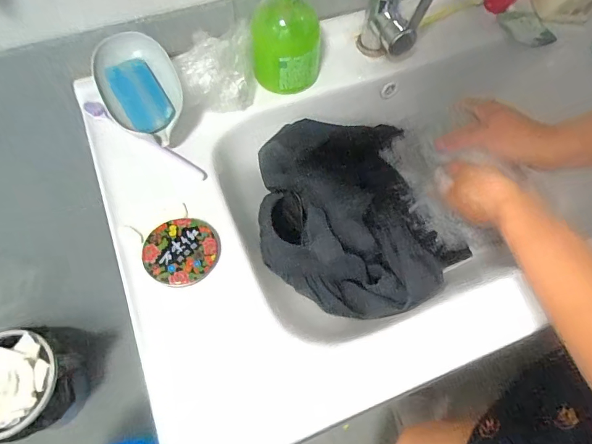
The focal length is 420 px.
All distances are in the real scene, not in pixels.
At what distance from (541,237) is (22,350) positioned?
1002 millimetres

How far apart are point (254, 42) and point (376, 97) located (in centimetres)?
18.9

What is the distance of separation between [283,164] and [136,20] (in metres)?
0.24

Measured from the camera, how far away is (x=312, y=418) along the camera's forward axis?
0.35 metres

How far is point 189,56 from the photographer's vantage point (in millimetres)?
478

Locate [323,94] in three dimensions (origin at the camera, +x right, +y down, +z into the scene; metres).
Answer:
(0.036, -0.167, 0.551)

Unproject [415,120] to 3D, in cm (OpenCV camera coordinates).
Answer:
(18.3, -15.6, 64.5)

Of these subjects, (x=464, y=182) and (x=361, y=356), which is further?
(x=464, y=182)

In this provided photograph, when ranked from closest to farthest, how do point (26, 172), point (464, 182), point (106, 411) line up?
point (464, 182) → point (26, 172) → point (106, 411)

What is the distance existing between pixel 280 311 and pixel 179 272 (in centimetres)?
10.6

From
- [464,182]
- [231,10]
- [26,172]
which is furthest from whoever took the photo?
[26,172]

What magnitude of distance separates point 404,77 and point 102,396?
1.04 m

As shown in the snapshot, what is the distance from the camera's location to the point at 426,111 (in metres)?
0.64

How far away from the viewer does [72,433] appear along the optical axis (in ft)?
3.44

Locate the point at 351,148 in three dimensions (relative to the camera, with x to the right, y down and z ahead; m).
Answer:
(0.076, -0.101, 0.575)

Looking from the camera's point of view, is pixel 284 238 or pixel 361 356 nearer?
pixel 361 356

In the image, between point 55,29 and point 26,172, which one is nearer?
point 55,29

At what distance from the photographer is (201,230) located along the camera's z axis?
16.74 inches

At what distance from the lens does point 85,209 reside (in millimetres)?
798

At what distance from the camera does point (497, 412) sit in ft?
1.69

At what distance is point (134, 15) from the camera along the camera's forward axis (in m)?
0.49

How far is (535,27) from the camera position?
2.011 ft

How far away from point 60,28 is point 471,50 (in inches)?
20.98
